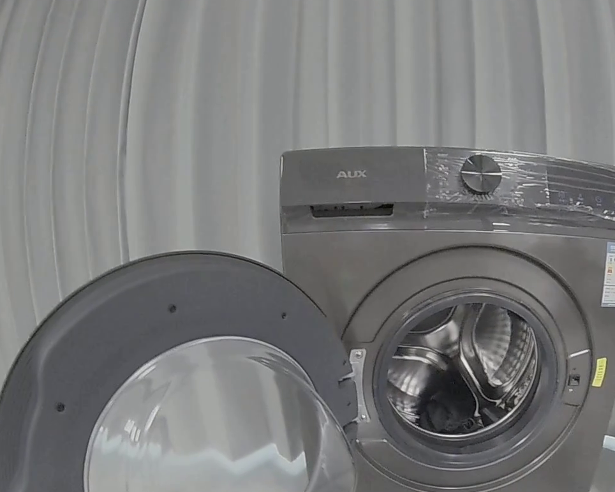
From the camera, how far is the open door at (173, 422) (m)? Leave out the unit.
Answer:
0.286
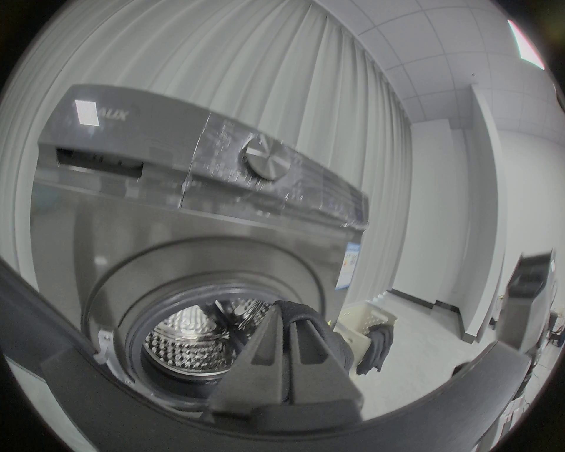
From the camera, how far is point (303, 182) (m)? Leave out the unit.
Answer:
0.221
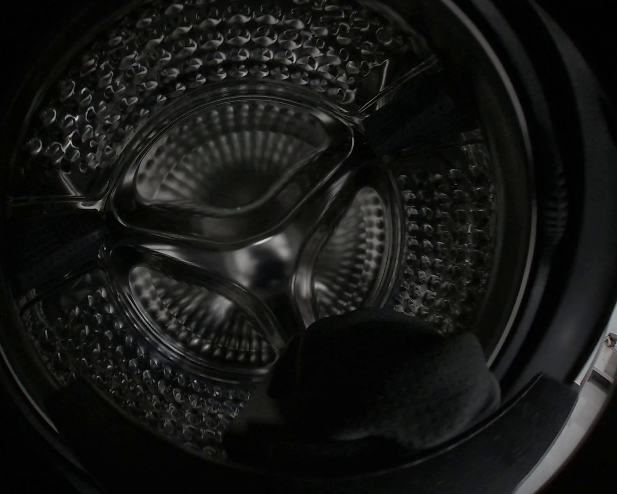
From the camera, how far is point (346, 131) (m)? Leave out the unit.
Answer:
0.231
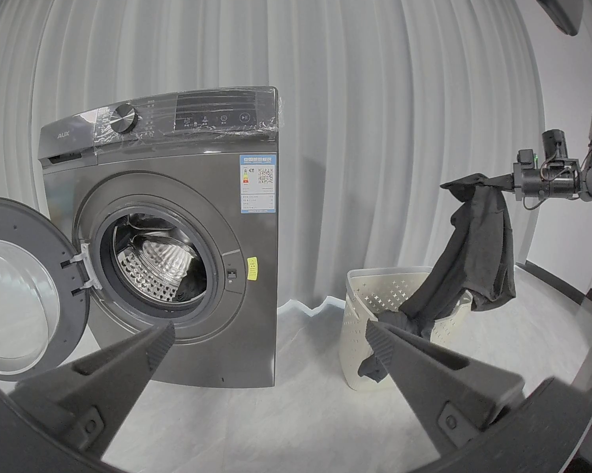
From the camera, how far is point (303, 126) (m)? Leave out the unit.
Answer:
0.775
